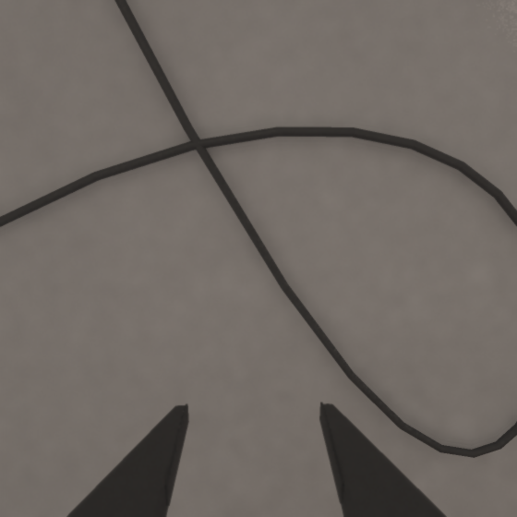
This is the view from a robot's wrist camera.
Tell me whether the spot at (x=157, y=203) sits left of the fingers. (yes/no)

yes

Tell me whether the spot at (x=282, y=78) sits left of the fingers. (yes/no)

no

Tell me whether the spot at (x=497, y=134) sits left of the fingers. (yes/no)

no

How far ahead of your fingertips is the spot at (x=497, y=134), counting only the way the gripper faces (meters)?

0.075

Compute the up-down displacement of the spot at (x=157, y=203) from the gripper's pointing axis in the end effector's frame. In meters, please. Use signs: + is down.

-0.047

